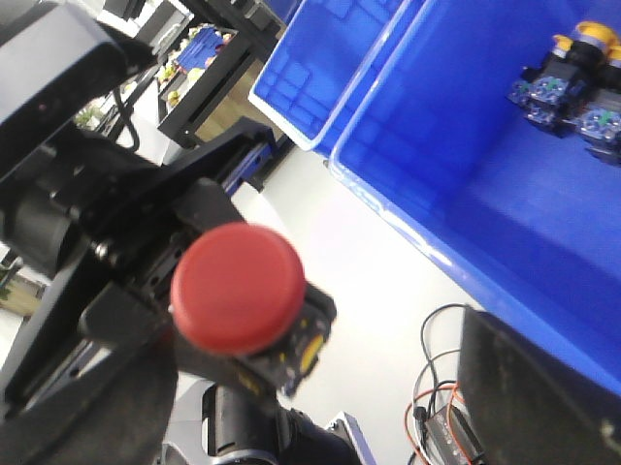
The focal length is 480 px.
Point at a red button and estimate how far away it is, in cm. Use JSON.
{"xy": [238, 286], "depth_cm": 13.1}
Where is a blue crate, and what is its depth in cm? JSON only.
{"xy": [506, 202], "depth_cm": 49.2}
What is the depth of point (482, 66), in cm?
50.4
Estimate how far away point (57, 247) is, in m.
0.186
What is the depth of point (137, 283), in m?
0.197
